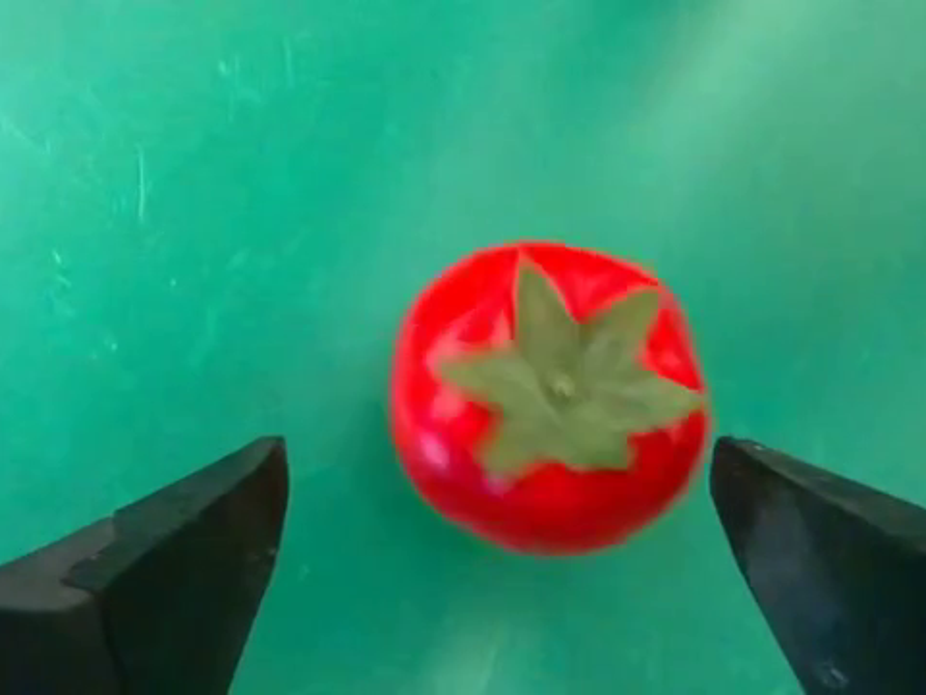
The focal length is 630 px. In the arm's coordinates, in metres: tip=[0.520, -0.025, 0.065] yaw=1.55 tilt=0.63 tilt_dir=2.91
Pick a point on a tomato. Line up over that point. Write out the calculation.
Tomato: pixel (548, 394)
Spot straight below the gripper: (497, 465)
Error right in the picture ≈ 0.009 m
Error up in the picture ≈ 0.012 m
Picture right, in the arm's axes = (cos(yaw), sin(yaw)) = (cos(1.55), sin(1.55)) = (0.021, 1.000)
Picture up, in the arm's axes = (-sin(yaw), cos(yaw)) = (-1.000, 0.021)
Move = error right × picture right + error up × picture up = 0.009 × (0.021, 1.000) + 0.012 × (-1.000, 0.021) = (-0.012, 0.009) m
New position = tip + move = (0.520, -0.025) + (-0.012, 0.009) = (0.508, -0.016) m
Distance to move = √((-0.012)² + 0.009²) = 0.015 m
Lined up before moving (within 0.02 m)? 0.015 < 0.02, so yes
